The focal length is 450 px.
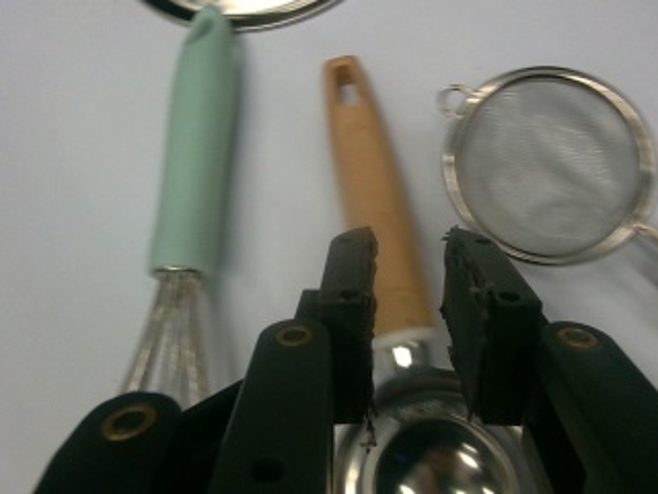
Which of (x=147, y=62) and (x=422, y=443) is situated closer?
(x=422, y=443)

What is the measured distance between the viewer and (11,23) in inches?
9.12

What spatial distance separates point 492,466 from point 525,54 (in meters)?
0.166

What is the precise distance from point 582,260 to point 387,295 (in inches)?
2.54

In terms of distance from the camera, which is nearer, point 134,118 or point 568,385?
point 568,385

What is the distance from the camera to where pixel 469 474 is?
0.440ft

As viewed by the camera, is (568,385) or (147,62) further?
(147,62)

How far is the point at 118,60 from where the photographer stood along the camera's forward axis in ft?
0.710

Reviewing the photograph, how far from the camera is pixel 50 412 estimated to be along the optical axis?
17.0 cm

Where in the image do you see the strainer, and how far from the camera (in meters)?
(547,163), 0.173 meters

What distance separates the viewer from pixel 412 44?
198 mm

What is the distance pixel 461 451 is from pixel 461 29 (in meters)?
0.174

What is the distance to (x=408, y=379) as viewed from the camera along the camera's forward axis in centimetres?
14.2

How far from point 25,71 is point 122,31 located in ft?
0.158

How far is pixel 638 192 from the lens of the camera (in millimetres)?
139

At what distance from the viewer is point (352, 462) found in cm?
14.0

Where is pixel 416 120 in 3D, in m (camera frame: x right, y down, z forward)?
(0.037, -0.053, 0.186)

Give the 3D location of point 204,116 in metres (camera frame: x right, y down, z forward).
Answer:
(-0.048, -0.051, 0.178)
